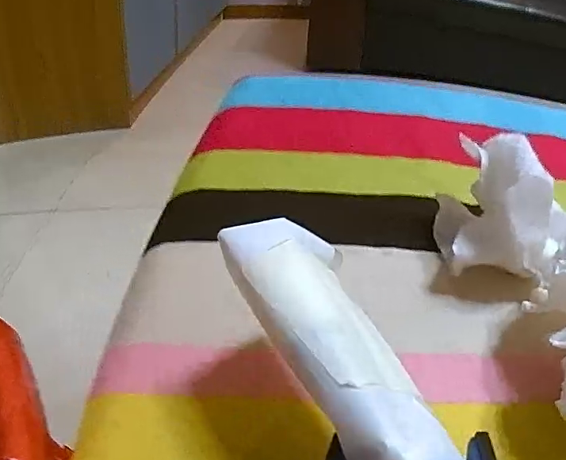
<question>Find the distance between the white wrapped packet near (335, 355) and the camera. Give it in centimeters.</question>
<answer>10.6</answer>
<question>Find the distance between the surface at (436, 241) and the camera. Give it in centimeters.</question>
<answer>22.0</answer>
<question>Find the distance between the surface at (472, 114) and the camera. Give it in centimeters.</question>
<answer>34.3</answer>
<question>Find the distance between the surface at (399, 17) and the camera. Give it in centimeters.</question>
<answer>144.1</answer>
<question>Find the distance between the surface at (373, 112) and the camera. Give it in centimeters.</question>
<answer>33.6</answer>
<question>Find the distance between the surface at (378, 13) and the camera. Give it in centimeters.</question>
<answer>145.0</answer>
